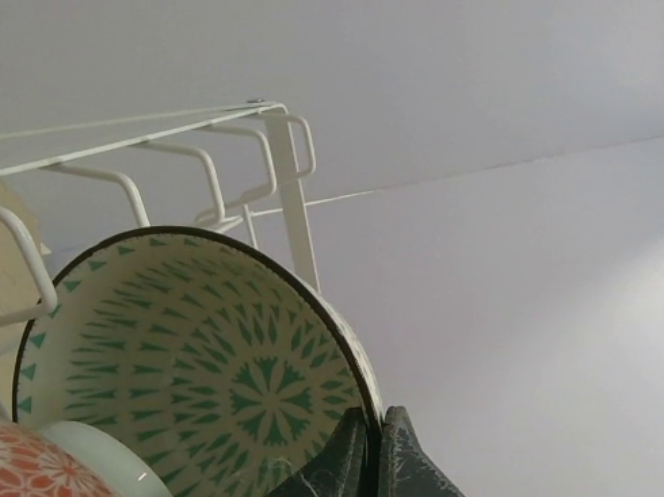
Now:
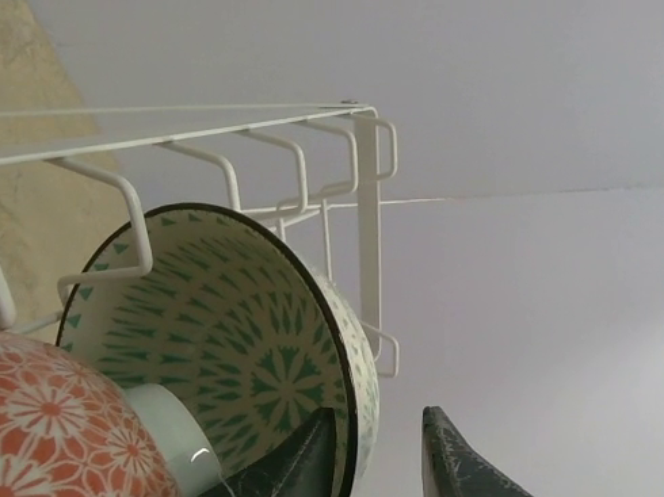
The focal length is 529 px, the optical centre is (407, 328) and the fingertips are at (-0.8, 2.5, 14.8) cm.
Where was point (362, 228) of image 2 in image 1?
[291, 232]
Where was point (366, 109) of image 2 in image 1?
[275, 106]
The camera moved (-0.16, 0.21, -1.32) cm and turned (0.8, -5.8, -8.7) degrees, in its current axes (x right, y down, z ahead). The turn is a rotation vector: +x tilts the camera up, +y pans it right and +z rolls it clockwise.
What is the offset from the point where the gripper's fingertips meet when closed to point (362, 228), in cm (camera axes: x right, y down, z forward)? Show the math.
In image 1: (291, 232)
Lens distortion: small
Corrected for the turn = (291, 232) rotated by (-0.8, 5.8, 8.7) degrees = (361, 229)
Shift in x = 361 − 362 = -1 px, too small to triangulate
Estimated depth ≈ 31.0 cm
Right of the camera = (x − centre x) × depth ÷ focal length = (362 − 407) × 31.0 ÷ 529 = -2.6 cm
Down from the camera = (y − centre y) × depth ÷ focal length = (228 − 328) × 31.0 ÷ 529 = -5.9 cm
From the fingertips = (right, down, depth) − fingertips = (-2.6, -5.9, 31.0) − (-0.8, 2.5, 14.8) = (-1.8, -8.4, 16.2) cm
If I closed now, would that point be between the fingertips? no
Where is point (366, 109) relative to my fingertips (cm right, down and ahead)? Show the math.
In image 1: (275, 106)
Lens distortion: small
Corrected for the turn = (275, 106) rotated by (-0.8, 5.8, 8.7) degrees = (365, 105)
Shift in y = 105 − 109 = -4 px, too small to triangulate
Estimated depth ≈ 26.5 cm
Right of the camera = (x − centre x) × depth ÷ focal length = (366 − 407) × 26.5 ÷ 529 = -2.1 cm
Down from the camera = (y − centre y) × depth ÷ focal length = (109 − 328) × 26.5 ÷ 529 = -11.0 cm
From the fingertips = (right, down, depth) − fingertips = (-2.1, -11.0, 26.5) − (-0.8, 2.5, 14.8) = (-1.3, -13.5, 11.7) cm
If I closed now, would that point be between the fingertips? no
